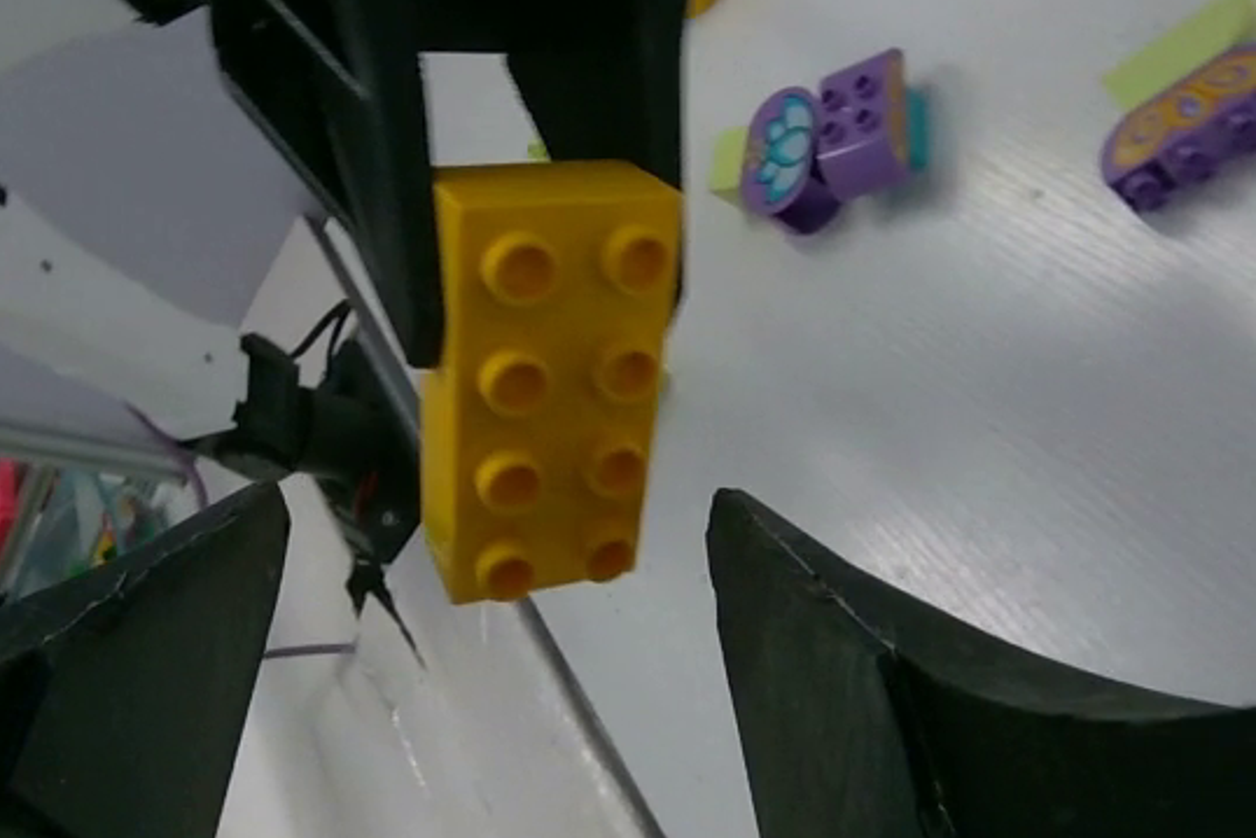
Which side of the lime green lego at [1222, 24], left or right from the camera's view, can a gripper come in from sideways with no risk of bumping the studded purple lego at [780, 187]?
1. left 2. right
2
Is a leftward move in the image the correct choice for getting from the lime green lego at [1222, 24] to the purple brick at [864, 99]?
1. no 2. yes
2
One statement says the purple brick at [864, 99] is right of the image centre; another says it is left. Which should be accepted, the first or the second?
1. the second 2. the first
2
